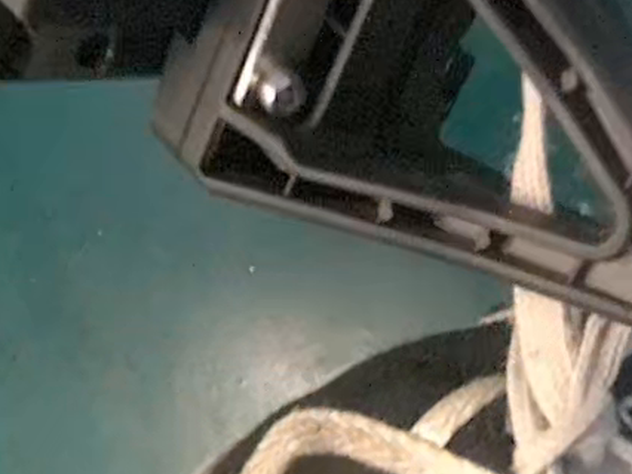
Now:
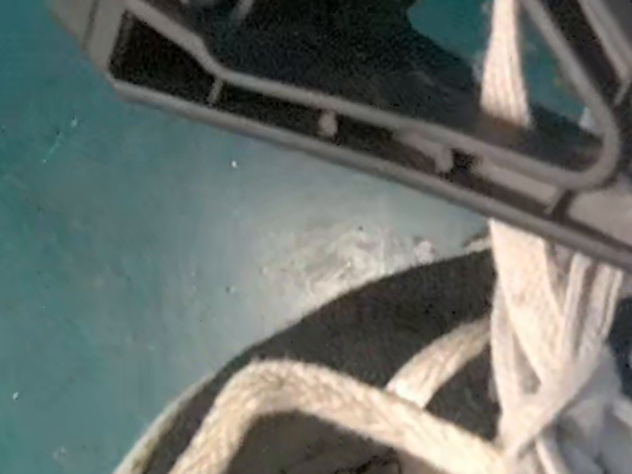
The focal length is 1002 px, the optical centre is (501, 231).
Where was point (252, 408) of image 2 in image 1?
[292, 449]
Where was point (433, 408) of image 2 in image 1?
[452, 447]
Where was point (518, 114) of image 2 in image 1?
[542, 203]
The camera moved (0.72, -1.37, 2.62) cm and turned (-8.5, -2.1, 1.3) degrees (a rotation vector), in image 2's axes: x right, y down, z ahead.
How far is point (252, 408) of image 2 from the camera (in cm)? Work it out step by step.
In image 1: (292, 449)
Lens distortion: small, but non-square pixels can throw off triangulation
Depth ≈ 14.0 cm
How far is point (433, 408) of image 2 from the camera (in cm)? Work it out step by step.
In image 1: (452, 447)
Lens distortion: small, but non-square pixels can throw off triangulation
Depth ≈ 13.2 cm
